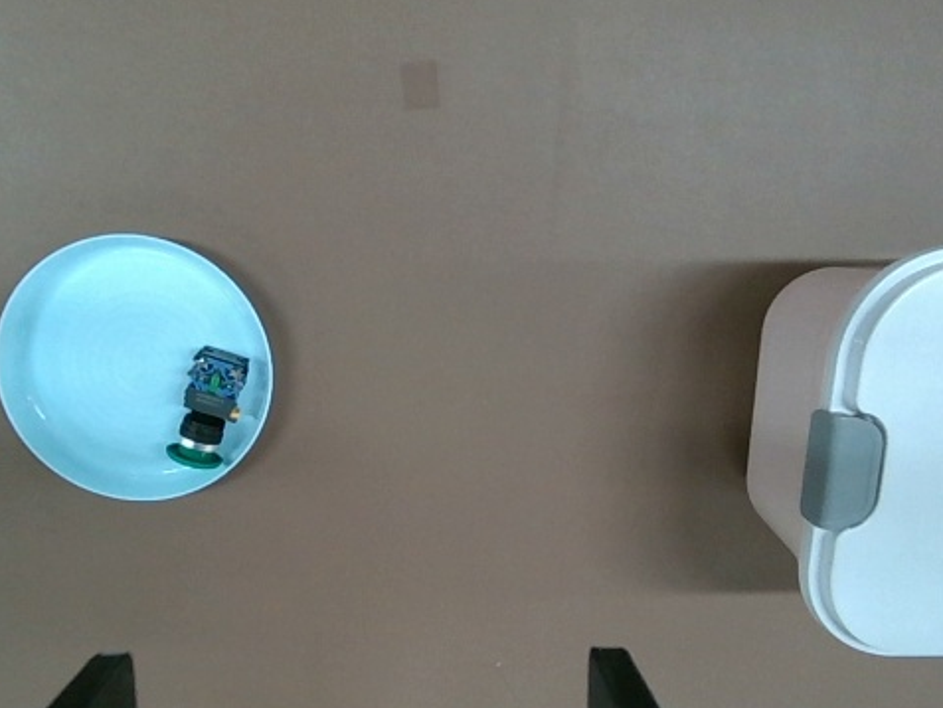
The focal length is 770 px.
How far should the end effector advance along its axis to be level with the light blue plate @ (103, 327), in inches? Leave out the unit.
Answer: 14.3
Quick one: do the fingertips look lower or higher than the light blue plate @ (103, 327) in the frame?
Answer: lower
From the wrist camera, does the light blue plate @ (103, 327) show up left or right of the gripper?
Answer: left
